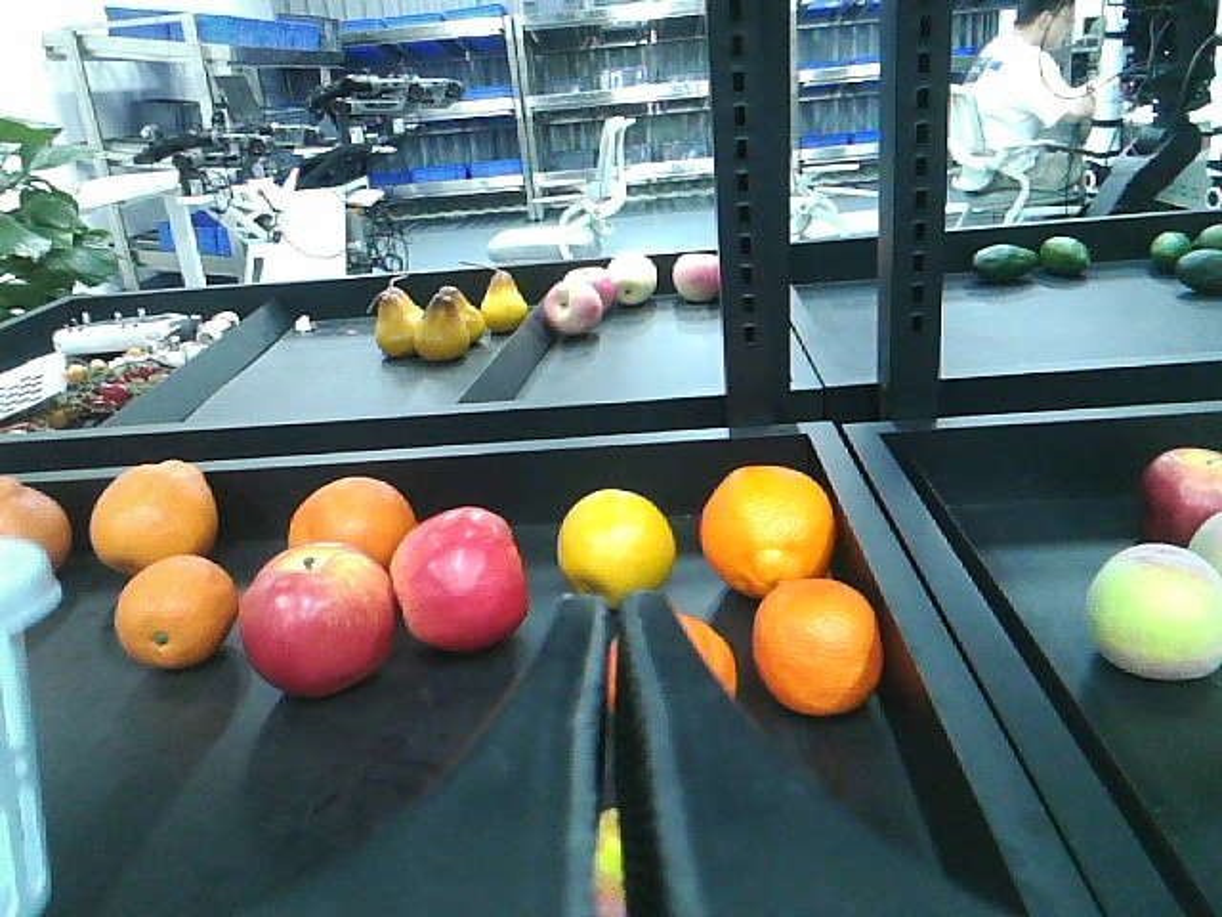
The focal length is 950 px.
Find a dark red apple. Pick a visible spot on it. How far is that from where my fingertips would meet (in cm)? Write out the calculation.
Where the fingertips would meet: pixel (612, 662), depth ≈ 12.0 cm
Dark red apple: pixel (316, 612), depth ≈ 57.0 cm
Ahead = object depth - fingertip depth = 57.0 - 12.0 = 45.0 cm
Right of the fingertips ≈ -17.7 cm
Down from the fingertips ≈ 8.2 cm
Distance = sqrt(ahead^2 + right^2 + down^2) = sqrt(45.0^2 + (-17.7)^2 + 8.2^2) = 49.0 cm
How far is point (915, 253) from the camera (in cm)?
74.9
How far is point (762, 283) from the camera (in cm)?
77.2
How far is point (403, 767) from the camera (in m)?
0.537
